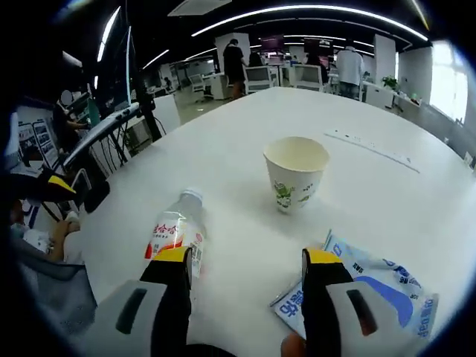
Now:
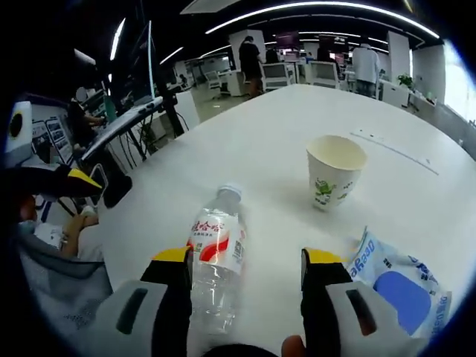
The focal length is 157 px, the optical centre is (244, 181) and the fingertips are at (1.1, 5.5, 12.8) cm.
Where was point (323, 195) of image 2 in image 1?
[283, 198]
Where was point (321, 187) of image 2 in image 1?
[280, 189]
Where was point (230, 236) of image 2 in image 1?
[184, 239]
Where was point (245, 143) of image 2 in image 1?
[215, 147]
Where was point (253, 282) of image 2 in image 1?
[214, 285]
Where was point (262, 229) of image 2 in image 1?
[223, 233]
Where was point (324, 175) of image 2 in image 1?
[282, 178]
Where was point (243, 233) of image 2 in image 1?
[200, 236]
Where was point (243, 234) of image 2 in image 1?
[200, 237]
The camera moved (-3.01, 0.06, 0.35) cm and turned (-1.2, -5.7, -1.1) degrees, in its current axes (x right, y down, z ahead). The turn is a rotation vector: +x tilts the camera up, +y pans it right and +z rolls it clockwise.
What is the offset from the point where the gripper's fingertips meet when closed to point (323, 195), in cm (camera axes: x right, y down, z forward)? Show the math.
Same point in image 1: (283, 198)
Lens distortion: too large to triangulate
Estimated depth ≈ 16.9 cm
Right of the camera ≈ 9.3 cm
Down from the camera ≈ 1.7 cm
From the fingertips = (right, down, depth) - fingertips = (9.3, 1.7, 16.9) - (1.1, 5.5, 12.8) = (8.2, -3.8, 4.1) cm
Is that point where the fingertips would close? no
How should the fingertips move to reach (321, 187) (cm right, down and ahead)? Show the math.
Same point in image 1: (280, 189)
Lens distortion: too large to triangulate
Estimated depth ≈ 16.2 cm
Right of the camera ≈ 8.7 cm
Down from the camera ≈ 0.7 cm
From the fingertips = (right, down, depth) - fingertips = (8.7, 0.7, 16.2) - (1.1, 5.5, 12.8) = (7.6, -4.8, 3.4) cm
Is that point where the fingertips would close? no
